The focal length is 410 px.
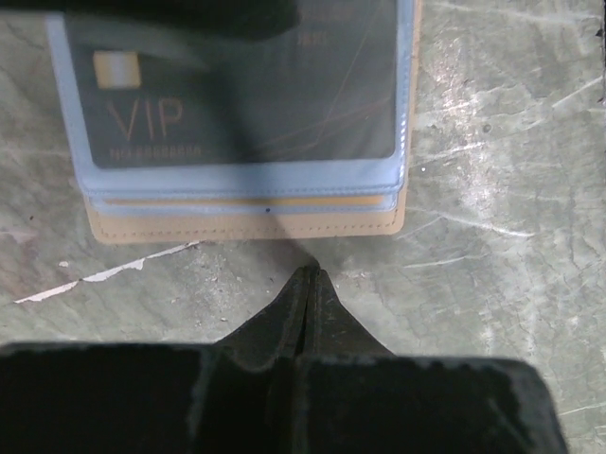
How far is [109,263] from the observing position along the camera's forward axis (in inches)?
5.87

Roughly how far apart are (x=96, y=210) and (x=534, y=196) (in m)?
0.148

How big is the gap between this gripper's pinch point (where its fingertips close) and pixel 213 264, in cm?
3.6

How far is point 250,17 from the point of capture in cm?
10.6

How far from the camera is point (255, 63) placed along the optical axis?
0.111 m

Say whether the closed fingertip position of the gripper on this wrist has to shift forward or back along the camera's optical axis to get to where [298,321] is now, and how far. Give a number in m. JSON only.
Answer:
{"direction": "back", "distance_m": 0.055}

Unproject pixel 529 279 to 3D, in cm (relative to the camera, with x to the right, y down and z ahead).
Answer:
(9.0, 2.1, 15.5)

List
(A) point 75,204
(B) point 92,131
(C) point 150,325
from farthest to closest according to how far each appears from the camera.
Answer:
1. (C) point 150,325
2. (A) point 75,204
3. (B) point 92,131

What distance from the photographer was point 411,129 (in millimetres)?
131

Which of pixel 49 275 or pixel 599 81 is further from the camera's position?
pixel 49 275

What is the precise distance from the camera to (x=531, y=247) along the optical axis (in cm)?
15.0

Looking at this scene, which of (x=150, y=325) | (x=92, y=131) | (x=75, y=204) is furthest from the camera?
(x=150, y=325)

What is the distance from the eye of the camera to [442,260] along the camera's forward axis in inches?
5.96

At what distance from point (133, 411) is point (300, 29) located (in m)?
0.101

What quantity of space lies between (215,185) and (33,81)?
6.1 centimetres

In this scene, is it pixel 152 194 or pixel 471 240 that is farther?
pixel 471 240

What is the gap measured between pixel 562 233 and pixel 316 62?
0.112m

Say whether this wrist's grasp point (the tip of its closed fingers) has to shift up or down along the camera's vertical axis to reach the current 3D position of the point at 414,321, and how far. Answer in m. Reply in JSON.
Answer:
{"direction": "down", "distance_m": 0.020}

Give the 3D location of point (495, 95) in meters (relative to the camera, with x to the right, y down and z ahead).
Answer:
(0.062, -0.042, 0.127)

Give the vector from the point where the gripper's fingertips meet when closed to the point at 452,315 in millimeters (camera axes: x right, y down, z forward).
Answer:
(56, 18, 12)

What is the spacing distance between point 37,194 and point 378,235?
11.5cm

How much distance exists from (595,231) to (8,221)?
0.688 feet

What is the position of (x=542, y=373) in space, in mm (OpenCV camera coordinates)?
(108, 66, 176)

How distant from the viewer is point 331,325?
0.090 m

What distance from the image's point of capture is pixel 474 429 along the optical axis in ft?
0.095

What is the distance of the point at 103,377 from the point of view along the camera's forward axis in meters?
0.033

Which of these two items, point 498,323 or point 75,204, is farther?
point 498,323
